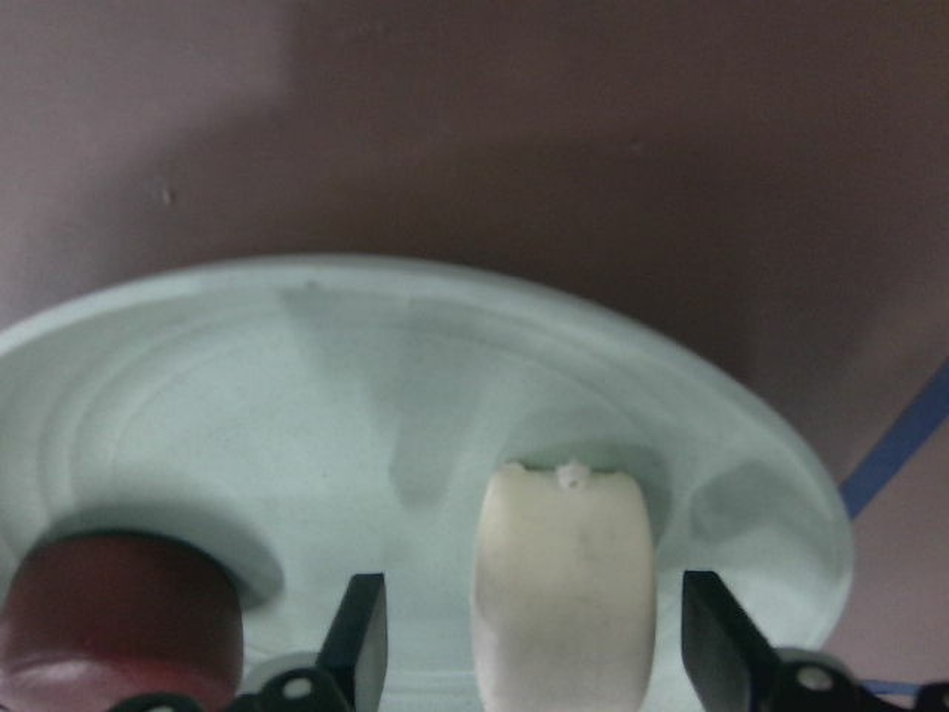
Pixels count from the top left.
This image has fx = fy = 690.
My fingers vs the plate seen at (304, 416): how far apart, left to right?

48 mm to the left

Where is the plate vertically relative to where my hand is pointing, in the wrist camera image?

48 mm up

